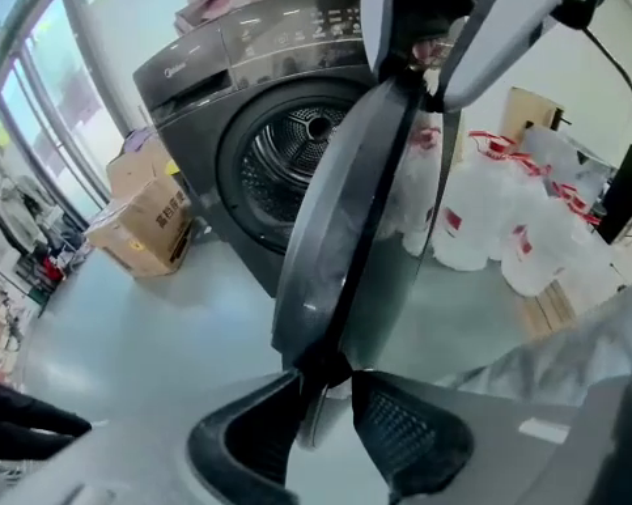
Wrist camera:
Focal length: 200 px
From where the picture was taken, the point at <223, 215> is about 49.3cm away.
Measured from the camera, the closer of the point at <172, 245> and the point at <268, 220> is the point at <268, 220>.
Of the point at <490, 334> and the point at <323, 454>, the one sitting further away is the point at <490, 334>.
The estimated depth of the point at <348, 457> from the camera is 41.1cm.
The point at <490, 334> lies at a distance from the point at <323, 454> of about 73.4cm.
